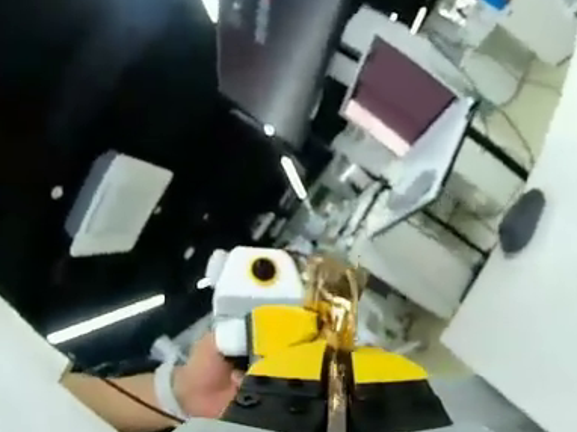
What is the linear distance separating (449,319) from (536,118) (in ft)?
5.910

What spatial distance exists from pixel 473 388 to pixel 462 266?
1567 mm

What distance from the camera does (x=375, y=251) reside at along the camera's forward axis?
170.0cm

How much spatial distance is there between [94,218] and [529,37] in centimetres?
384.9

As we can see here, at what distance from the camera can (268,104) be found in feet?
2.992

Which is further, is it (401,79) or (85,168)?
(85,168)

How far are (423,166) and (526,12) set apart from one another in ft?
7.789

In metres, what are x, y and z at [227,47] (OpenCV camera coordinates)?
(-0.186, -0.471, 0.808)

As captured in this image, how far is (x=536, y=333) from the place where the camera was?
227 millimetres

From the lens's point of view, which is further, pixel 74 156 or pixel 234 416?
pixel 74 156

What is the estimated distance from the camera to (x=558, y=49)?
5.369ft

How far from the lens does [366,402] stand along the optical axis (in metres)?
0.071

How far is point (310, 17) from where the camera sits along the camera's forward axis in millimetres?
557

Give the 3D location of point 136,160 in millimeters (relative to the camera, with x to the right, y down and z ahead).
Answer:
(-1186, -405, 2261)

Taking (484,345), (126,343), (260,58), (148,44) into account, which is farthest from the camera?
(126,343)

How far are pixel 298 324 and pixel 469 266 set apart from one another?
5.914 ft

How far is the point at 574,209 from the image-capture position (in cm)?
26.0

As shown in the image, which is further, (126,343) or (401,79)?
(126,343)

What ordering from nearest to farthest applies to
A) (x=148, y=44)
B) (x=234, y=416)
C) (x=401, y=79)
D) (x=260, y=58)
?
1. (x=234, y=416)
2. (x=401, y=79)
3. (x=260, y=58)
4. (x=148, y=44)

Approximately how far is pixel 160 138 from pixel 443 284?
259.6 centimetres

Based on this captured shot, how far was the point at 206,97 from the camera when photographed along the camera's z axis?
287.6 centimetres

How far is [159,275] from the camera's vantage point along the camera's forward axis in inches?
168.59

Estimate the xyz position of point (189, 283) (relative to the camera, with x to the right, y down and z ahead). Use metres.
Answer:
(-1.589, 1.072, 4.872)
